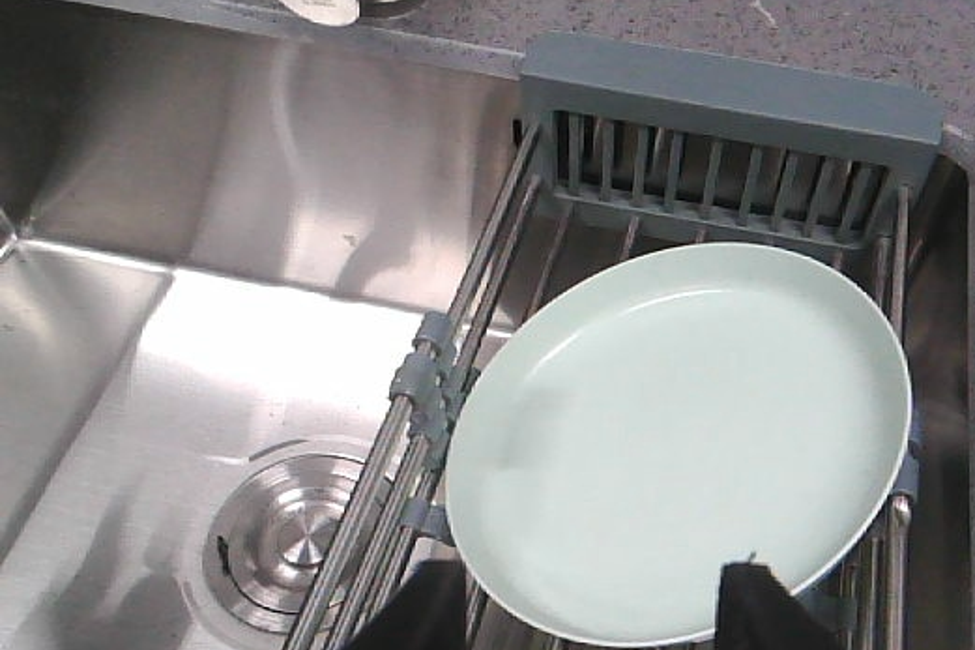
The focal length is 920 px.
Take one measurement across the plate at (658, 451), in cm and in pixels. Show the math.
Physical span ≈ 17.4 cm
Edge pixels: (460, 551), (893, 334)
Apparent span = √((893 − 460)² + (551 − 334)²) = 484 px
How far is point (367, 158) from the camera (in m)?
0.493
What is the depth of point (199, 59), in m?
0.465
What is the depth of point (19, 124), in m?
0.529
